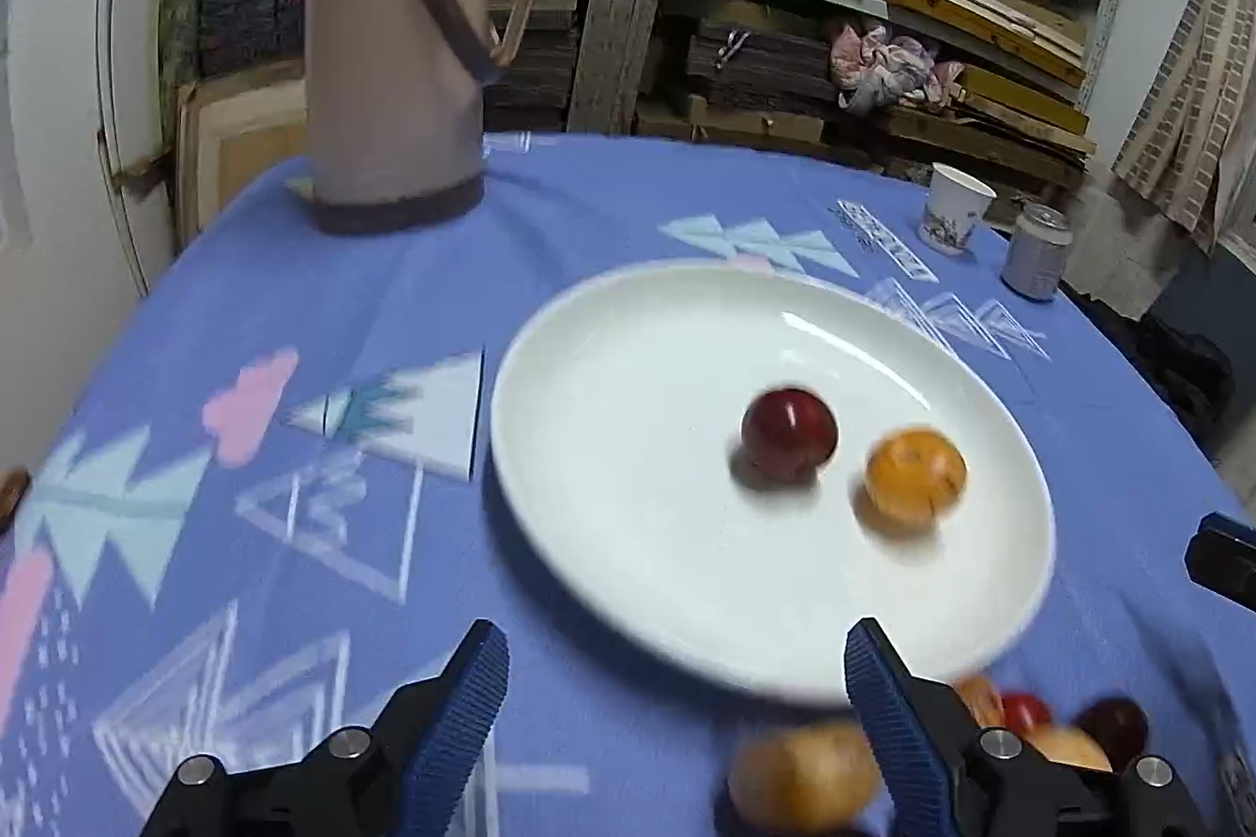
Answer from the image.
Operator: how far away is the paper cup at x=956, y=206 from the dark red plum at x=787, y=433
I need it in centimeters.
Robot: 44.3 centimeters
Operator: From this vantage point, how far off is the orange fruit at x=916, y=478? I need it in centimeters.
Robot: 22.1 centimeters
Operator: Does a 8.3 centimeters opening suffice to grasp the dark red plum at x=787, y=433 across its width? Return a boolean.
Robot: true
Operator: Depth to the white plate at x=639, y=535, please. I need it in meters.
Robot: 0.222 meters
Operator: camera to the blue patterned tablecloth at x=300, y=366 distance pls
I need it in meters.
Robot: 0.266 meters
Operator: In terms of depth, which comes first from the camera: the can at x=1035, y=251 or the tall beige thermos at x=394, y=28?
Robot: the tall beige thermos
